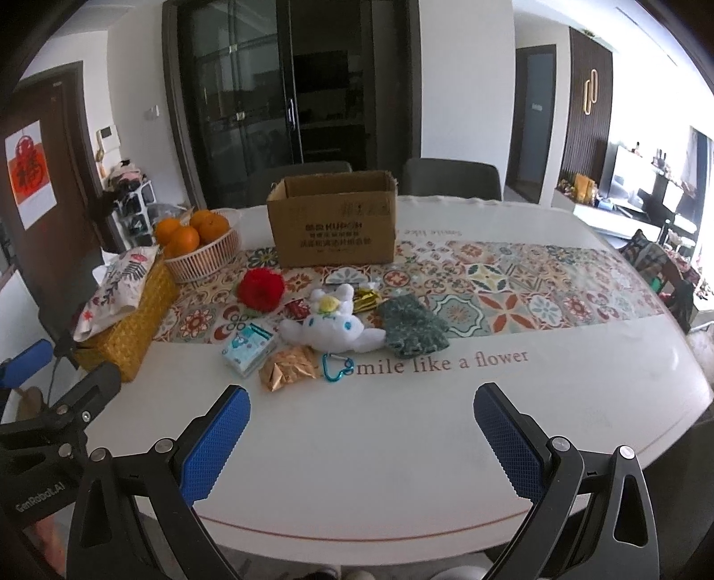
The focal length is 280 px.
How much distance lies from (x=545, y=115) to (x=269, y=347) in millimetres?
3492

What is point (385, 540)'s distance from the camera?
0.659 feet

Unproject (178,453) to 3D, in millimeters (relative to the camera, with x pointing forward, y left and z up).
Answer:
(61, 55, -44)

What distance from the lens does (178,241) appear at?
1.538ft

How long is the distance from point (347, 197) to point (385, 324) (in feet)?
0.73

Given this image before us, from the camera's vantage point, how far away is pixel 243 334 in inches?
14.91

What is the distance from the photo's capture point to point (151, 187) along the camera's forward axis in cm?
141.4

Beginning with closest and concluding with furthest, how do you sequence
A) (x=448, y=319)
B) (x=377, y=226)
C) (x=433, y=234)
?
(x=448, y=319) → (x=377, y=226) → (x=433, y=234)

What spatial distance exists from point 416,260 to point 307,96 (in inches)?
137.21

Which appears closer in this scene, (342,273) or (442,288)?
(442,288)

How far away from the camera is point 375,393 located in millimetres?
334

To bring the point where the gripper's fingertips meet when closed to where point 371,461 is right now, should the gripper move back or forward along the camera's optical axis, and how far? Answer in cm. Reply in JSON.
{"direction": "forward", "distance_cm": 14.1}

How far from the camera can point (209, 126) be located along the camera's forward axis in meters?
1.32

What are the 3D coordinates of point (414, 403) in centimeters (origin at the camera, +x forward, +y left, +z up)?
(32.0, -6.5, -11.9)

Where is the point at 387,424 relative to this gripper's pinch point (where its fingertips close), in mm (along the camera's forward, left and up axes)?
(173, -29, -102)

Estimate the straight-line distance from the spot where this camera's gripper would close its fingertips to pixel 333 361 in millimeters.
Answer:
250

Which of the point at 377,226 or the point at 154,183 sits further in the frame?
the point at 154,183

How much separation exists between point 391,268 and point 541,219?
1.958 feet

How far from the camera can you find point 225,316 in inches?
17.73

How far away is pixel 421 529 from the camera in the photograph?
20.7 centimetres

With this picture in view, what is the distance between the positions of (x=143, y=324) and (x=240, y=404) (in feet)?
1.47

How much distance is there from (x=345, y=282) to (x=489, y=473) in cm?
38.9

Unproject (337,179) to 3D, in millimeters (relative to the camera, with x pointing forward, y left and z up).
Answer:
(550, 52, 278)

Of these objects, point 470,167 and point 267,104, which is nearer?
point 470,167

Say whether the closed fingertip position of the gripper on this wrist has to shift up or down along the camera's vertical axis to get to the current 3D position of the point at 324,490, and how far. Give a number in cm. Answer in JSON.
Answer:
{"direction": "down", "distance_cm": 15.9}

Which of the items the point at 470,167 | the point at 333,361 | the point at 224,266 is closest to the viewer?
the point at 333,361

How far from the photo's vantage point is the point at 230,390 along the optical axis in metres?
0.10
